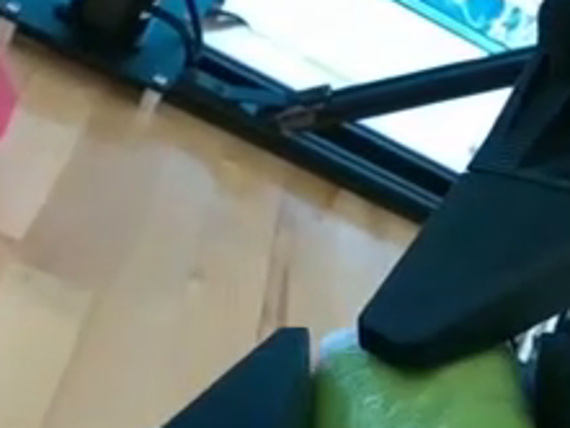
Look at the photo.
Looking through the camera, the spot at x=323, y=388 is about 0.102 meters away.
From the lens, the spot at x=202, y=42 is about 0.673 meters away.
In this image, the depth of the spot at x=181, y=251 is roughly 0.512 meters.
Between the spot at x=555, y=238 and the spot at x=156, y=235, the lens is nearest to the spot at x=555, y=238.
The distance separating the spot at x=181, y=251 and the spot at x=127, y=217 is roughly 0.038 meters.
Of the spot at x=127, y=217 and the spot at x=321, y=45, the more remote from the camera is the spot at x=321, y=45.
